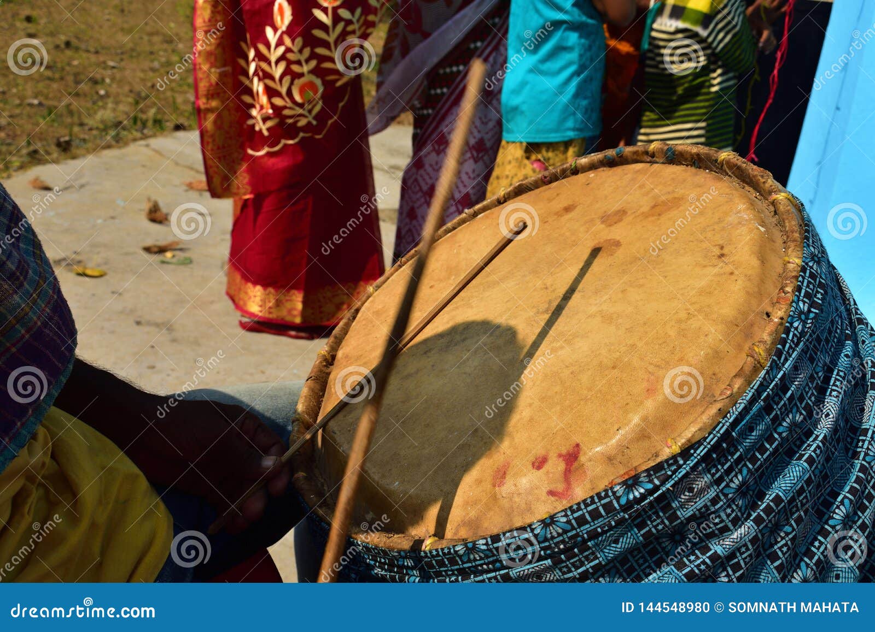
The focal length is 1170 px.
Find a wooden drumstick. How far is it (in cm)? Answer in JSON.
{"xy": [399, 328], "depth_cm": 76.4}
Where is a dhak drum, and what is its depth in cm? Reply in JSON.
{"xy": [558, 343], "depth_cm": 89.3}
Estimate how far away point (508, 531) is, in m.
0.808
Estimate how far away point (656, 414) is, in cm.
80.0
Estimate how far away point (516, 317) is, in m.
0.946
